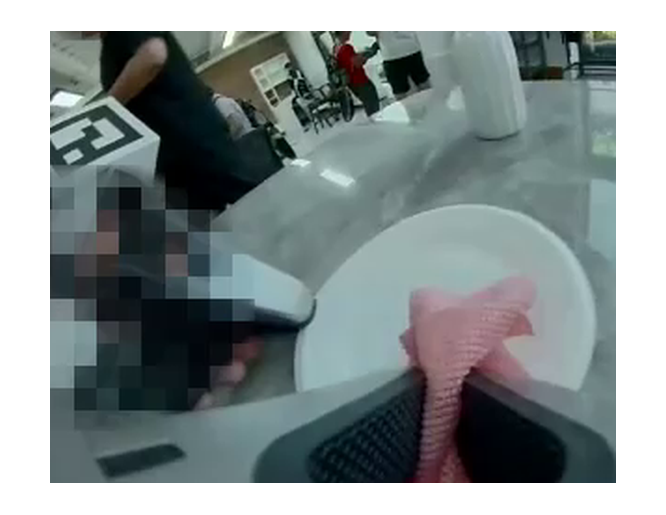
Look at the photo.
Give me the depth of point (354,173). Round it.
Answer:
Around 33 cm.
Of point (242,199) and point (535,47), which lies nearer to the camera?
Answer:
The nearer one is point (242,199).
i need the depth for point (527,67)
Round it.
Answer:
Around 181 cm.
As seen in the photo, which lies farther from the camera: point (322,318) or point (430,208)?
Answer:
It's point (430,208).
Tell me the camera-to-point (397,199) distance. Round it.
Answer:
Around 24 cm.
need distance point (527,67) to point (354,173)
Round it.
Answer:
I get 280 cm.
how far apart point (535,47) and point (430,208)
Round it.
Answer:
~295 cm
